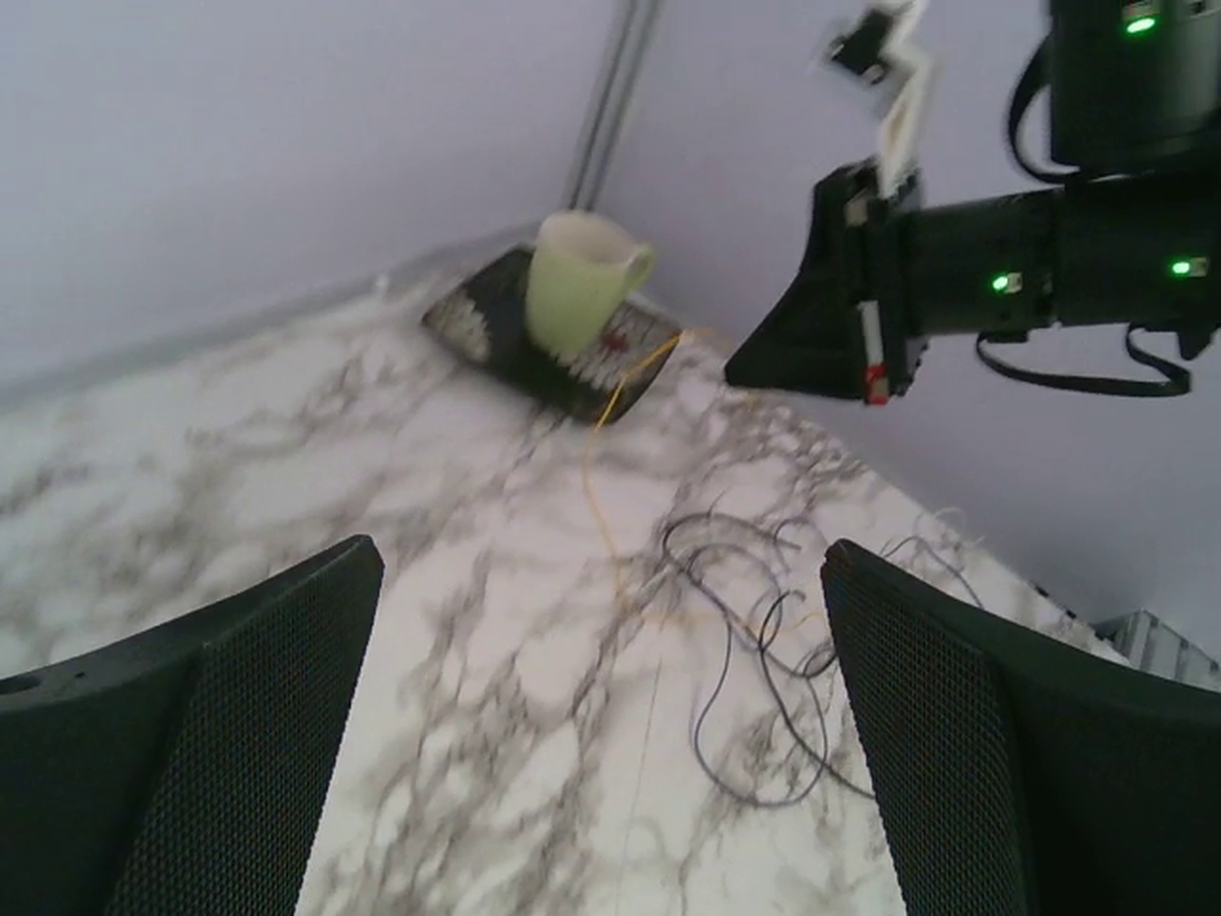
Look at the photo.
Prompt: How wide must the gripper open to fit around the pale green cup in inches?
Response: 3.3 in

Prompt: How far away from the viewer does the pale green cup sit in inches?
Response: 23.7 in

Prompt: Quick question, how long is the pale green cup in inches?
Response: 4.9 in

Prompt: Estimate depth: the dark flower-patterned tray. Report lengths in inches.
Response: 26.7 in

